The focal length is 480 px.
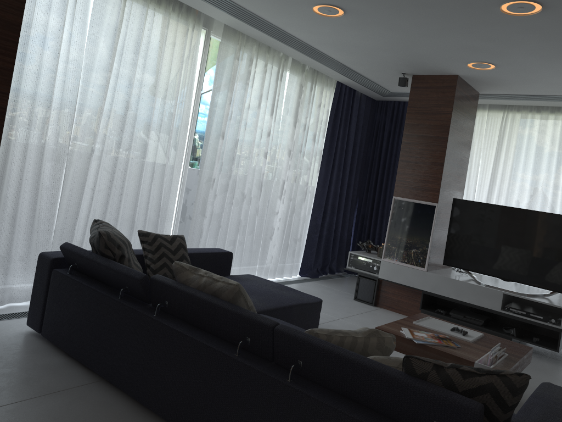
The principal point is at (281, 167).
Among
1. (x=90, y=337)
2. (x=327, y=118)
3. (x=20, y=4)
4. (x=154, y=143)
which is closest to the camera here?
(x=20, y=4)

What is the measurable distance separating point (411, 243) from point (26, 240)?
3.58 m

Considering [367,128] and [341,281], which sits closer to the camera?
[341,281]

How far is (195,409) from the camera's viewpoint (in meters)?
2.10

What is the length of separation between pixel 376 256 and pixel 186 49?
3.05m

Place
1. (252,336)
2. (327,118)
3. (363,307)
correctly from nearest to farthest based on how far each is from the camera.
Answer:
(252,336) < (363,307) < (327,118)

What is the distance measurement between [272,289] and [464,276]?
2323 millimetres

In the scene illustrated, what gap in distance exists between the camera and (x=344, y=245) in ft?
22.5

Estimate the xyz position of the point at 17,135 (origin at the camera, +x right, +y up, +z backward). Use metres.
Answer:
(-1.83, 0.22, -3.37)

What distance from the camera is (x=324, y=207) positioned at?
6456 mm

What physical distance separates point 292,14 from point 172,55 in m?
1.12

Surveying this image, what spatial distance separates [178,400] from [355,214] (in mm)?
5207

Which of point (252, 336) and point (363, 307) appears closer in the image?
point (252, 336)

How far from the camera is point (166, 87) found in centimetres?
425

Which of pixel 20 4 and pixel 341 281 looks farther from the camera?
pixel 341 281

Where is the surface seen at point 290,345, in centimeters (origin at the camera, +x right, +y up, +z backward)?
(4, -71, -193)

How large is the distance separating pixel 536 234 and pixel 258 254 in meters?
2.82

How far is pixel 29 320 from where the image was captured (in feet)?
9.92

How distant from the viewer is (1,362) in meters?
2.56

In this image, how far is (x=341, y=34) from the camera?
4331mm

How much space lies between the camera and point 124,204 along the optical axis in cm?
412

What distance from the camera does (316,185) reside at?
6.20 m

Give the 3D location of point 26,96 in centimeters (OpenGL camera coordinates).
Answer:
(-177, 50, -338)
